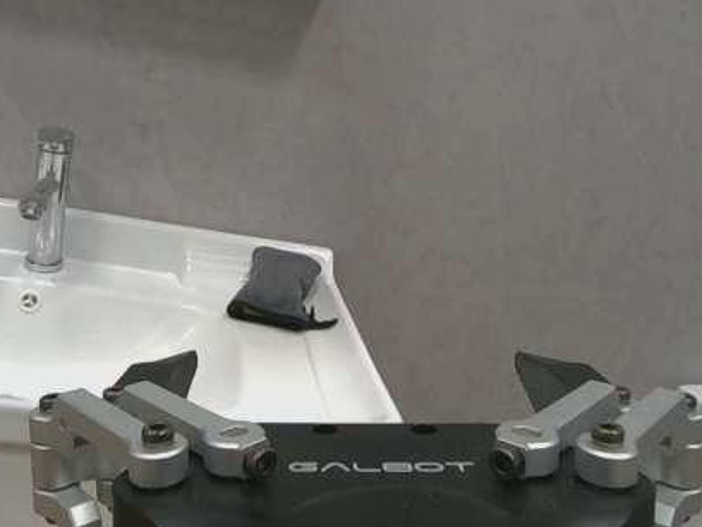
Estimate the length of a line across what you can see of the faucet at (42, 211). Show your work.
Real span ≈ 20.1 cm
Endpoints: (37, 272), (50, 128)
Apparent span = √((50 - 37)² + (272 - 128)²) = 145 px
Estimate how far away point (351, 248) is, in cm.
107.1
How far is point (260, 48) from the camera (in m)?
0.970
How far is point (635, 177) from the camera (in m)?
1.129
